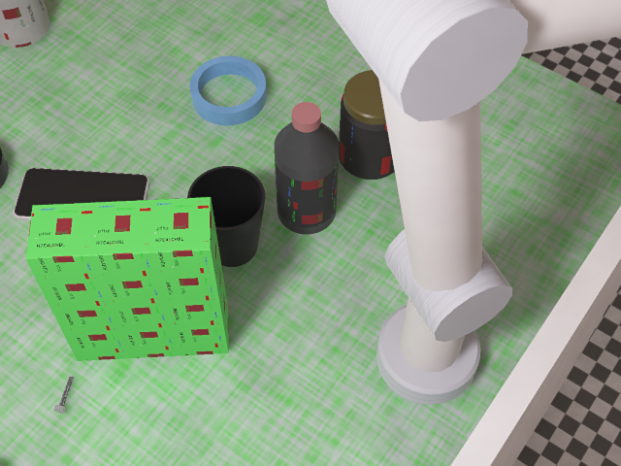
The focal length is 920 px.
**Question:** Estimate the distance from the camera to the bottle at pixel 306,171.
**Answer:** 37.8 inches.

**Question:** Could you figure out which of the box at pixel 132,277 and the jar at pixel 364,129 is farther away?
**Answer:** The jar is further away.

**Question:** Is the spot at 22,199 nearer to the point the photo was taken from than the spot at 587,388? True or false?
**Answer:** true

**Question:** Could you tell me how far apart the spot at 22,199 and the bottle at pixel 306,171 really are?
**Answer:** Approximately 14.0 inches.

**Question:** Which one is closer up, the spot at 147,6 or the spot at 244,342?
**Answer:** That would be the spot at 244,342.

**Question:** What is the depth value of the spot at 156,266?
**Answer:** 32.3 inches from the camera.

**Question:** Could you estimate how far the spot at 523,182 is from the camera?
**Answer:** Roughly 43.5 inches from the viewpoint.

